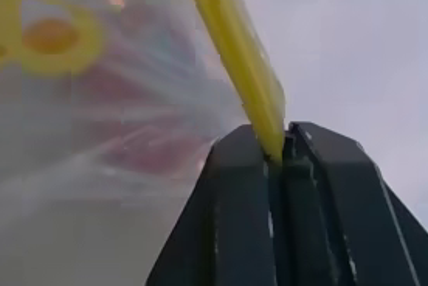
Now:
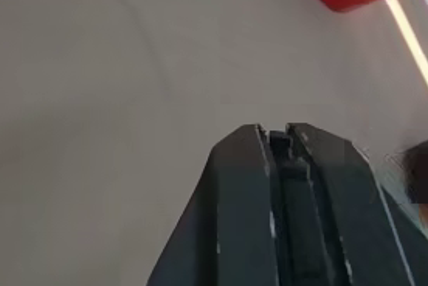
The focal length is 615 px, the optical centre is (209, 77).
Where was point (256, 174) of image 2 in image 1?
on the gripper
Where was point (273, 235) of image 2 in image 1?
on the gripper
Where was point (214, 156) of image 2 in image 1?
on the gripper
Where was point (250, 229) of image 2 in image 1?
on the gripper
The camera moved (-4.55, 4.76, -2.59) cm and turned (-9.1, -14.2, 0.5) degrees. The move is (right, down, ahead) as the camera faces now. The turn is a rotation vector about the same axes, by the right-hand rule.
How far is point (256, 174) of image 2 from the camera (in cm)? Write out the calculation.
Same point in image 1: it moves with the camera, so can't triangulate
Depth: about 7.5 cm
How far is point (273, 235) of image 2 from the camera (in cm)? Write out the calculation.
Same point in image 1: it moves with the camera, so can't triangulate
Depth: about 6.6 cm
